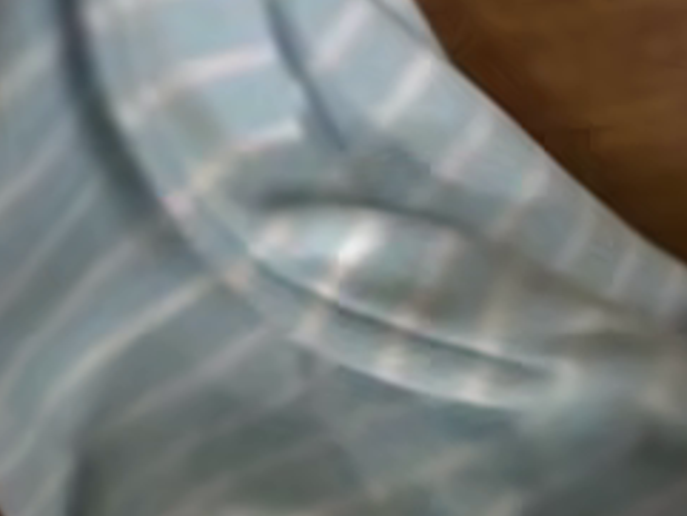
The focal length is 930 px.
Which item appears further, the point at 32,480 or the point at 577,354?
the point at 32,480

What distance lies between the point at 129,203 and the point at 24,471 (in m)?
0.045

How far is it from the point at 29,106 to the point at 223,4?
0.091 feet

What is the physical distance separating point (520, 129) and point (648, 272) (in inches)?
1.09

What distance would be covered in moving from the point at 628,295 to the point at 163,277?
6.5 cm

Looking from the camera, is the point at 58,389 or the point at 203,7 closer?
the point at 203,7

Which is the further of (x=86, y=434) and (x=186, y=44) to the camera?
(x=86, y=434)

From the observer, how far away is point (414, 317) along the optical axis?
0.129m

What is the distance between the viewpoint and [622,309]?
0.128 meters

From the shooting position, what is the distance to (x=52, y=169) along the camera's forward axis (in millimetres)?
127

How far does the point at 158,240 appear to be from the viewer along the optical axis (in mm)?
131

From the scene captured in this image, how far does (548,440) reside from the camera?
0.420 feet

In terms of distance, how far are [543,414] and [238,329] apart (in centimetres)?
4.5

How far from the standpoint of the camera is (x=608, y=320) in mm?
125

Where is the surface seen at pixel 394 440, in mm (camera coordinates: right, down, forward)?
(8, 27, 135)

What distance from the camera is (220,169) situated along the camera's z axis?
0.126 meters

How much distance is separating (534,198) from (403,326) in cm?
2.5

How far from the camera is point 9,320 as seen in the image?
135 millimetres

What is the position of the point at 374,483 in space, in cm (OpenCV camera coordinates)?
(0.5, 3.3, 13.7)

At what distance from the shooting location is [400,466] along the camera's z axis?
0.446ft

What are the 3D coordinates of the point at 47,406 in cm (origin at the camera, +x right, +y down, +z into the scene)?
(-4.1, 2.1, 14.0)
